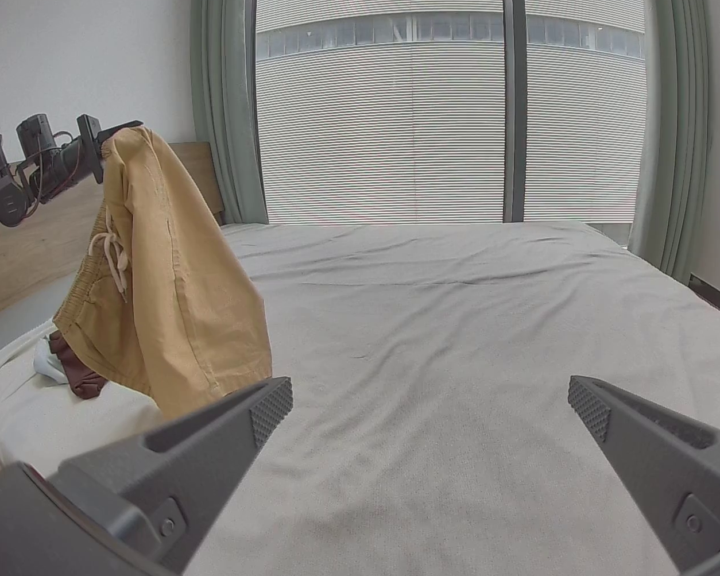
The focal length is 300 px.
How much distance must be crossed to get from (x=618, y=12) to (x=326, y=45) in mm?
1605

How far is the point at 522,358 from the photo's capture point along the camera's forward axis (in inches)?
19.69

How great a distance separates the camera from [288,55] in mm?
1334

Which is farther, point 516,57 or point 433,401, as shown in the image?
point 516,57

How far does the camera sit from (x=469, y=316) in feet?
2.14

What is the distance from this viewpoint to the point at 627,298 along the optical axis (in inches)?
22.70

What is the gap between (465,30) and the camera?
1076 mm

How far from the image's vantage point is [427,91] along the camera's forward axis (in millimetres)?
1265

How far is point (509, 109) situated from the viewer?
115.3 centimetres

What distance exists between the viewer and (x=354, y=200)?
62.83 inches

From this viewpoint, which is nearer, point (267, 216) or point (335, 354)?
point (335, 354)

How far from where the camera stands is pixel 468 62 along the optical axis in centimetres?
115.1

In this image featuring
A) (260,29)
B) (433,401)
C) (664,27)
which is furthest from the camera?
(260,29)

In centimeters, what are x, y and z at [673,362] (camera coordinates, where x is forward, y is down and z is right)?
(36.0, 17.5, 55.8)

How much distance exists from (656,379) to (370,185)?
1473 millimetres

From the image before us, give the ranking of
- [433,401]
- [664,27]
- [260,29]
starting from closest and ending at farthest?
[433,401] → [664,27] → [260,29]

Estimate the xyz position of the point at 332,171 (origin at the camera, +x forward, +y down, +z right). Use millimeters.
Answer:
(1555, -623, -165)

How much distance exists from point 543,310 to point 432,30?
4.735 ft

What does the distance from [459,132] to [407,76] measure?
40.4 cm

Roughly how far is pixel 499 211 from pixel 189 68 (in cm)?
192.8

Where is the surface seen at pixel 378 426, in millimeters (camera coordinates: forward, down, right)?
(437, 207, 21)

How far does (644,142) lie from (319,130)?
174.8 cm
